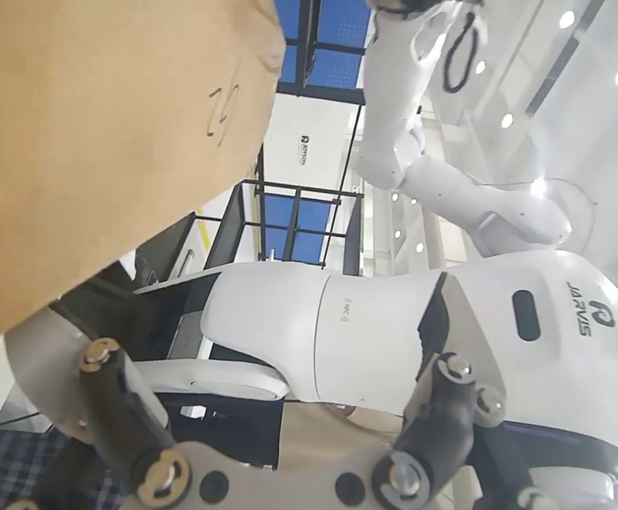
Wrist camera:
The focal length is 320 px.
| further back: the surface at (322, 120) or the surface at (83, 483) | surface at (322, 120) |
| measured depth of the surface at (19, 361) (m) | 0.067 |
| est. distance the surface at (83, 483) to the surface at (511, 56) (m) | 6.091 |
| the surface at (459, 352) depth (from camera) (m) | 0.094 |
